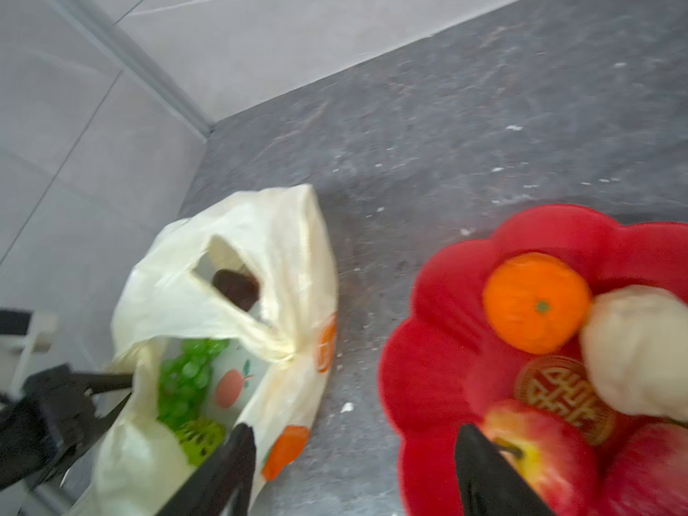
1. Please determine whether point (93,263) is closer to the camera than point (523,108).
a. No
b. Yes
a.
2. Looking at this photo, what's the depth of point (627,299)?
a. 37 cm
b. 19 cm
b.
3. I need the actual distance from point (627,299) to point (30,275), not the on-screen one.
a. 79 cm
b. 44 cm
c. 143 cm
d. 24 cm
a.
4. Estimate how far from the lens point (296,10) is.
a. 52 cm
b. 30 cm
a.
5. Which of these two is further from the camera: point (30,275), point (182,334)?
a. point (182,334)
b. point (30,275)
b.
